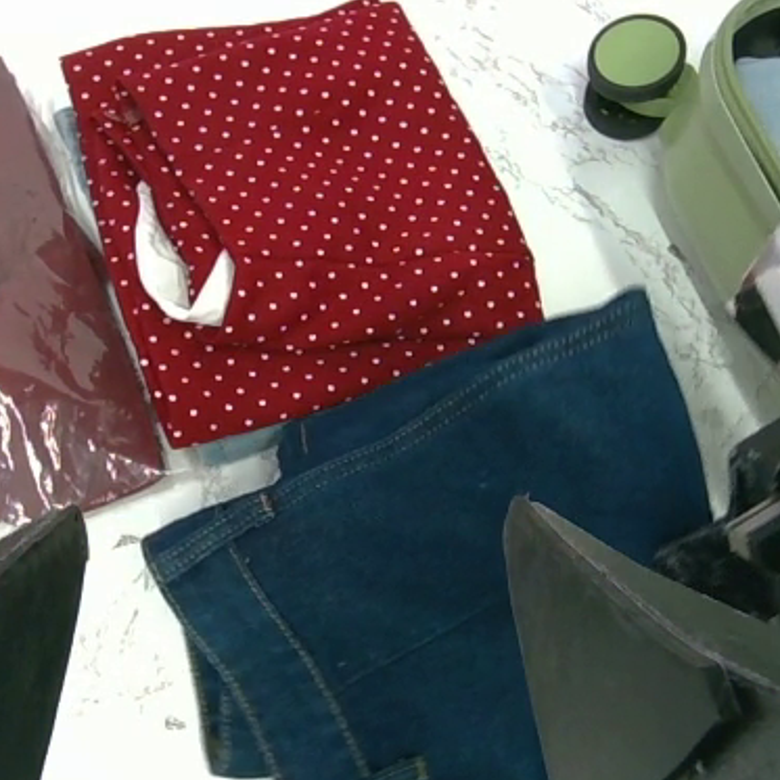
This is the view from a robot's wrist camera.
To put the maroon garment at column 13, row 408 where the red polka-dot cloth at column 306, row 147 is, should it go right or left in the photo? right
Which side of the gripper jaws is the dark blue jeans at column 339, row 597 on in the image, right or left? right
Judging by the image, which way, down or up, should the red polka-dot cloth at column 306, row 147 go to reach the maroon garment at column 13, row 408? down
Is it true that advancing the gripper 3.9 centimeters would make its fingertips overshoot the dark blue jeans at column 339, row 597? no
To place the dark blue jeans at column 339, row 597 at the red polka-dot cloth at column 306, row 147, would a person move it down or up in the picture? up
